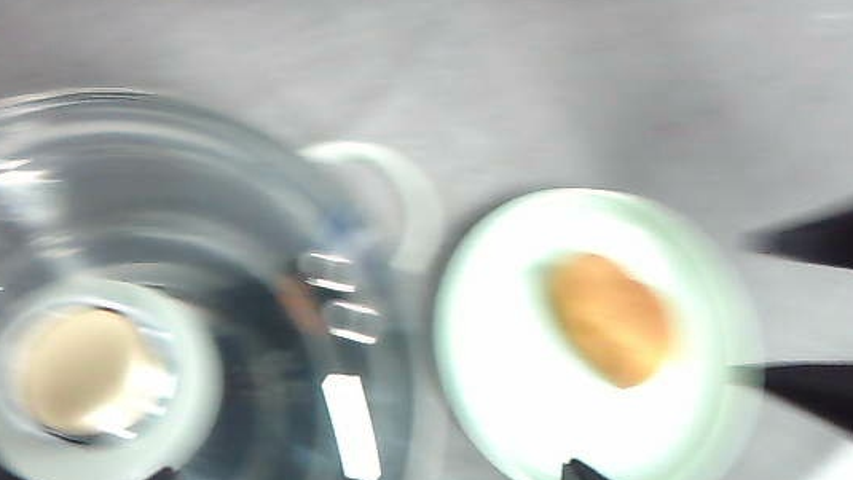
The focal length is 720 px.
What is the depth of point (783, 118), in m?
0.554
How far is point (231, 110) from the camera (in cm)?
45.9
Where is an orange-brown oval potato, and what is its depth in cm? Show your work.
Position in the image: (611, 316)
Edges: (558, 264), (659, 365)
Span in pixels = sqrt((659 - 558)^2 + (365 - 264)^2) = 143 px
Real span: about 8.6 cm
Depth = focal length * real span / span in pixels = 720 * 8.6 / 143 = 43.3 cm
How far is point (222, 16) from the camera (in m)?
0.472
